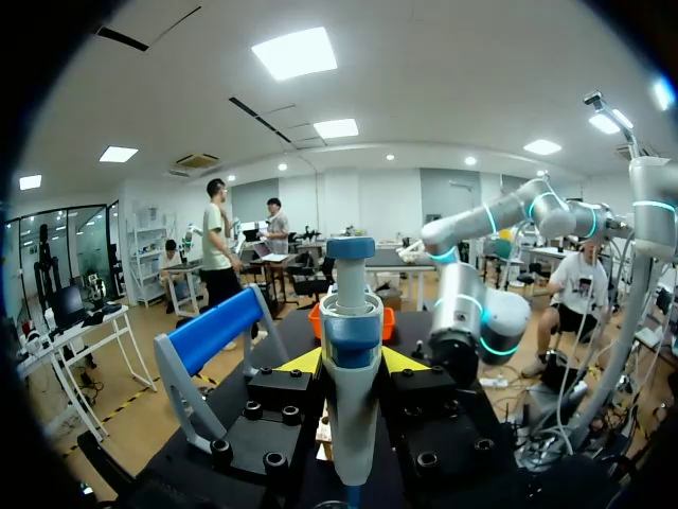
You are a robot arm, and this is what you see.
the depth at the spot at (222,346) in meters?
0.33
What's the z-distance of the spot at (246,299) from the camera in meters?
0.44
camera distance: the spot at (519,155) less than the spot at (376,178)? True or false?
True
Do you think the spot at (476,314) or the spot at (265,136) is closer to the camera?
spot at (476,314)
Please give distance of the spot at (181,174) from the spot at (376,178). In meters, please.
4.52
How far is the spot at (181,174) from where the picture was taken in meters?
3.36
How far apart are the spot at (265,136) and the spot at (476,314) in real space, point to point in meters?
3.66
